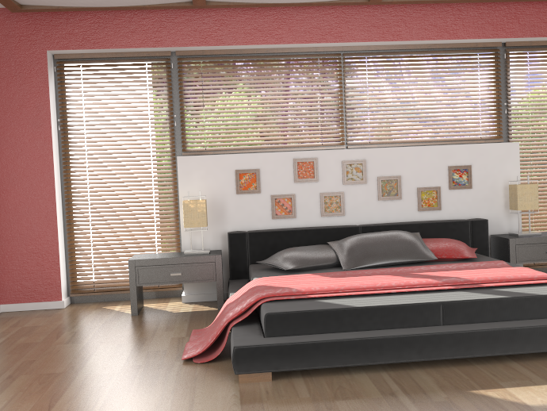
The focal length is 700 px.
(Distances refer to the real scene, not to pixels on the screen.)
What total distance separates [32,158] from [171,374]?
112 inches

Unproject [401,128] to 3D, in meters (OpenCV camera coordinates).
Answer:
(1.13, -0.68, 6.18)

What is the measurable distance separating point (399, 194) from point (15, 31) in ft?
11.2

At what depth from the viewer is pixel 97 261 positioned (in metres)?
6.02

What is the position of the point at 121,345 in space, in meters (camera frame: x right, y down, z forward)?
(-0.94, 0.86, 4.36)

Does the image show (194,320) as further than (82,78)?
No

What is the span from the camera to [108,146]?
598cm

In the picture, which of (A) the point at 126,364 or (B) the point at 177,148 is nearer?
(A) the point at 126,364

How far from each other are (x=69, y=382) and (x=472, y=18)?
4413mm

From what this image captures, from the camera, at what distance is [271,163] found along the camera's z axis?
19.1 ft

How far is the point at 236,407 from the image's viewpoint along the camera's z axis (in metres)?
3.06

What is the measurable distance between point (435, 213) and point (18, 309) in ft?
11.6

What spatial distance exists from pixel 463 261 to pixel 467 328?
1705 mm

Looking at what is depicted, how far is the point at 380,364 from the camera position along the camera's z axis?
3.61 metres

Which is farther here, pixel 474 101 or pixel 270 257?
pixel 474 101

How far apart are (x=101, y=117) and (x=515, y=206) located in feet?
11.6

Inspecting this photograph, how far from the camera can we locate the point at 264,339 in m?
3.49

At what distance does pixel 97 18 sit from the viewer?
227 inches

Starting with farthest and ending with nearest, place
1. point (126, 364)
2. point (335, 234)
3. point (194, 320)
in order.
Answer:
point (335, 234) → point (194, 320) → point (126, 364)

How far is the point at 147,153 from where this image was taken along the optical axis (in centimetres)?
608

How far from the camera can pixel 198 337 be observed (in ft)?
14.3

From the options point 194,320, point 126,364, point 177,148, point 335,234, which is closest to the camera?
point 126,364

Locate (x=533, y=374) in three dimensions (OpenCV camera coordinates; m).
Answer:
(1.23, 0.80, 3.29)
